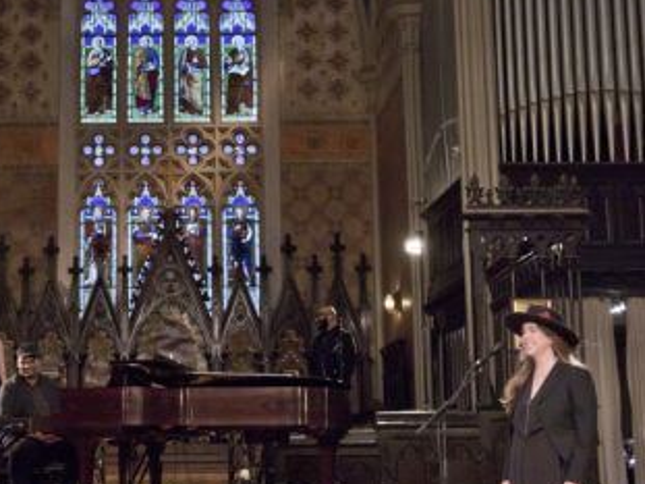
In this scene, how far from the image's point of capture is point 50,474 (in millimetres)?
11004

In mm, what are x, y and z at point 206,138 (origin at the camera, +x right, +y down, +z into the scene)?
(-1773, -1583, 22996)

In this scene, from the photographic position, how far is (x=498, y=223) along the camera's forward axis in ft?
43.2

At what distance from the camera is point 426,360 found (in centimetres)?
1816

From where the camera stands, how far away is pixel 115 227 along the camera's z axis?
22.5 metres

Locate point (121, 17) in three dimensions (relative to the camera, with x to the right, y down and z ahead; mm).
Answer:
(-3116, -3473, 23201)

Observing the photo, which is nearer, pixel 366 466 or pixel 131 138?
pixel 366 466

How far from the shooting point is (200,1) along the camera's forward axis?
23.4 m

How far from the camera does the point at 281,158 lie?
2273 cm

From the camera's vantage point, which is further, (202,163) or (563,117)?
(202,163)

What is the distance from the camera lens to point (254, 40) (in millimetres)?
23392

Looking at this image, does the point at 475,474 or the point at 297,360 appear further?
the point at 297,360

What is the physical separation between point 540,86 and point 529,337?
28.2 ft

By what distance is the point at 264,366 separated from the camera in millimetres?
20047

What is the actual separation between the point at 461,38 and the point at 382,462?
16.8ft

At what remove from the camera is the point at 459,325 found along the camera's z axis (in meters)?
15.9

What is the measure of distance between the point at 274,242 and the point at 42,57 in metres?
4.52

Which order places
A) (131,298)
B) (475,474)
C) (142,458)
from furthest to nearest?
(131,298)
(142,458)
(475,474)

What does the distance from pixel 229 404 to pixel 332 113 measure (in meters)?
13.1

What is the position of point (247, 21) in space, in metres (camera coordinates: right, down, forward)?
(-1.16, -3.43, 23.44)

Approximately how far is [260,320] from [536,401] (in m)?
14.2

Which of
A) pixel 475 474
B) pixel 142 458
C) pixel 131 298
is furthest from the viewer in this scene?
pixel 131 298

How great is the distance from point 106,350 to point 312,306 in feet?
9.95
